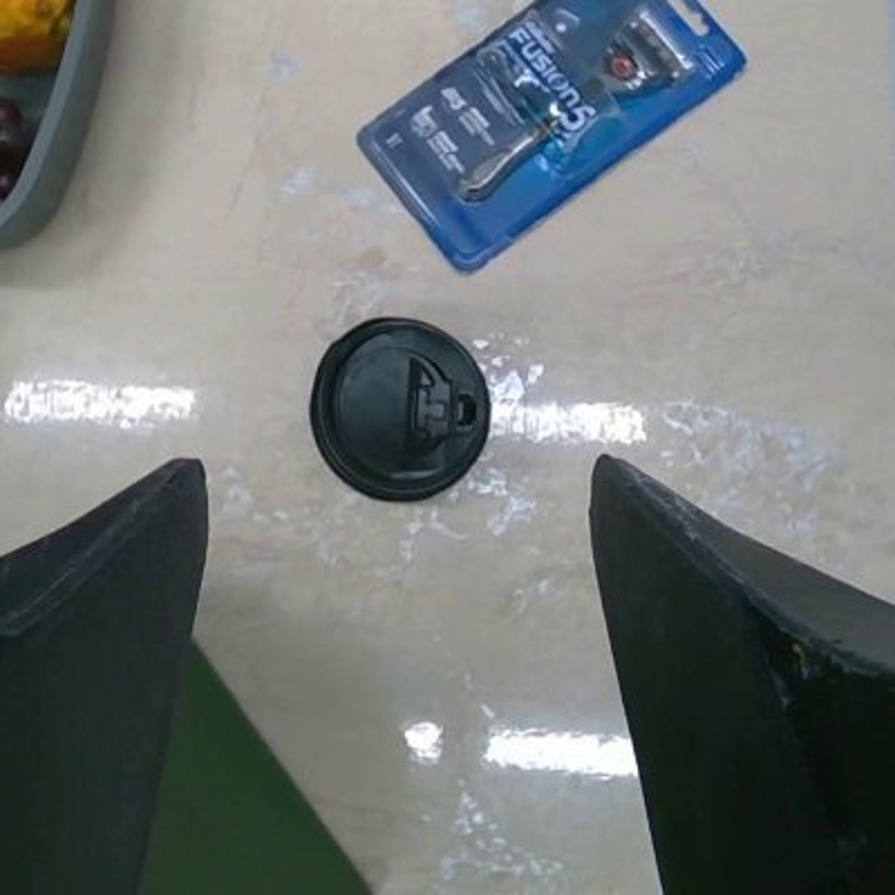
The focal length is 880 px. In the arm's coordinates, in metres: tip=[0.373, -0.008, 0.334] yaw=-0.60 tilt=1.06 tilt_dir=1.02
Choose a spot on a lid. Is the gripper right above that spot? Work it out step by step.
Lid: at (399, 390)
Spot straight below the gripper: (456, 517)
Offset right in the image ≈ -0.028 m
Offset up in the image ≈ 0.063 m
Image right, in the arm's axes = (cos(yaw), sin(yaw)) = (cos(-0.60), sin(-0.60)) = (0.825, -0.565)
Image up, in the arm's axes = (-sin(yaw), cos(yaw)) = (0.565, 0.825)
Move = offset right · image right + offset up · image up = -0.028 · (0.825, -0.565) + 0.063 · (0.565, 0.825) = (0.012, 0.068) m
New position = tip + move = (0.373, -0.008) + (0.012, 0.068) = (0.385, 0.060) m
Distance to move = √(0.012² + 0.068²) = 0.069 m
Lined up (within 0.02 m)? 0.069 ≥ 0.02, so no
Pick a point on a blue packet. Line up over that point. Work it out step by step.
Blue packet: at (513, 128)
Spot straight below the gripper: (456, 517)
Offset right in the image ≈ 0.034 m
Offset up in the image ≈ 0.209 m
Image right, in the arm's axes = (cos(yaw), sin(yaw)) = (cos(-0.60), sin(-0.60)) = (0.825, -0.565)
Image up, in the arm's axes = (-sin(yaw), cos(yaw)) = (0.565, 0.825)
Move = offset right · image right + offset up · image up = 0.034 · (0.825, -0.565) + 0.209 · (0.565, 0.825) = (0.146, 0.153) m
New position = tip + move = (0.373, -0.008) + (0.146, 0.153) = (0.519, 0.145) m
Distance to move = √(0.146² + 0.153²) = 0.211 m
Already lined up (within 0.02 m)? 0.211 ≥ 0.02, so no
